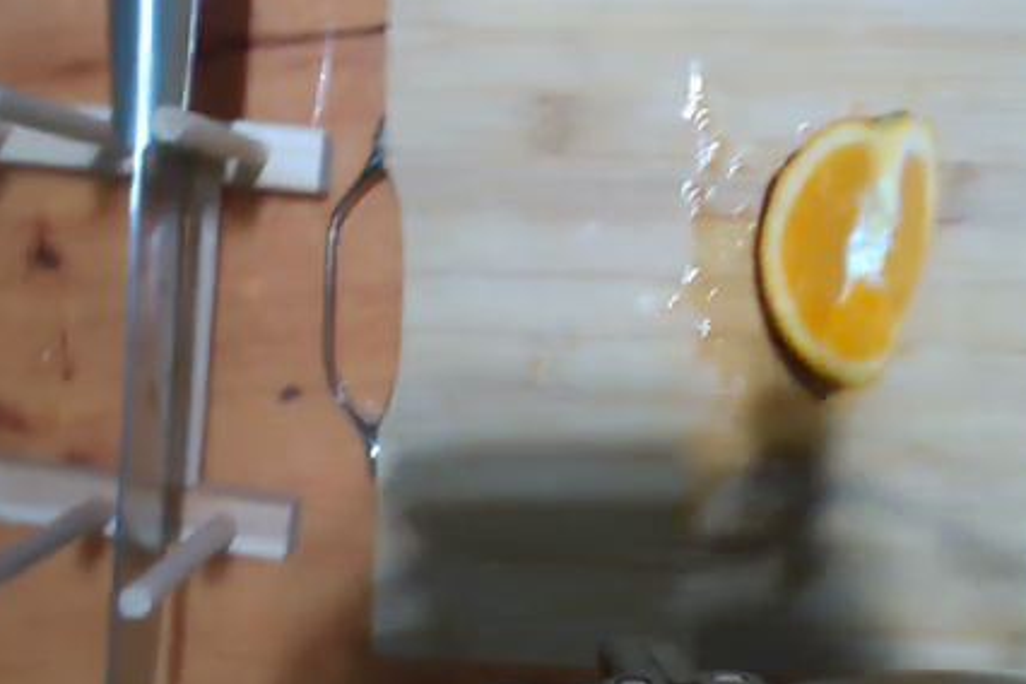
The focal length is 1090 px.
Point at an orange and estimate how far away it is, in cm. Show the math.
Pixel: (844, 232)
Endpoints: (803, 362), (884, 117)
Apparent span = √((884 − 803)² + (362 − 117)²) = 258 px
Physical span ≈ 7.4 cm
Depth = focal length × physical span / apparent span = 1090 × 7.4 / 258 = 31.3 cm
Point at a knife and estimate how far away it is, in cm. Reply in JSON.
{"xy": [148, 502], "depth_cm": 32.5}
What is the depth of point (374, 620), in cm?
37.4
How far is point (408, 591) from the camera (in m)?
0.372
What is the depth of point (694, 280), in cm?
35.4
